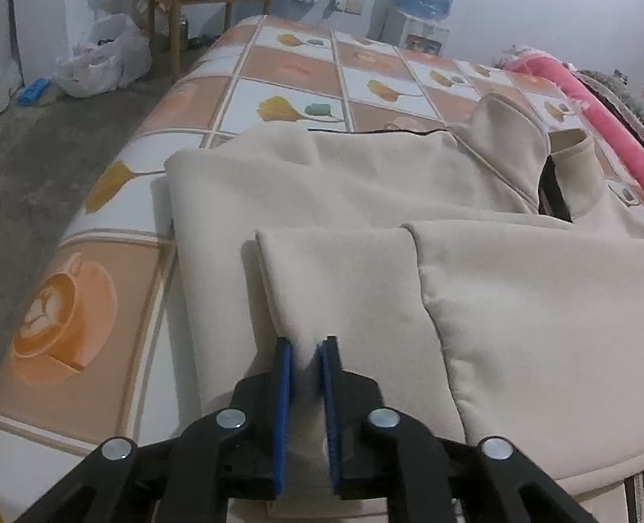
Q: distance from camera to the spot at x=97, y=158?
[A] 0.594 m
[B] 1.406 m
[C] 2.162 m
[D] 0.914 m
A: D
Q: Straight-line distance, the spot at x=324, y=243 to the spot at x=335, y=195?
[A] 0.162 m
[B] 0.043 m
[C] 0.067 m
[D] 0.104 m
A: B
Q: The spot at x=504, y=423 — depth?
[A] 0.222 m
[B] 0.121 m
A: B
Q: Would you say the spot at x=255, y=402 is behind the spot at x=324, y=243, depth-wise, from the camera's view?
[A] No
[B] Yes
A: A
Q: Okay, the spot at x=154, y=383 versus the spot at x=335, y=195: which one's closer to the camera?
[A] the spot at x=335, y=195
[B] the spot at x=154, y=383
A: B
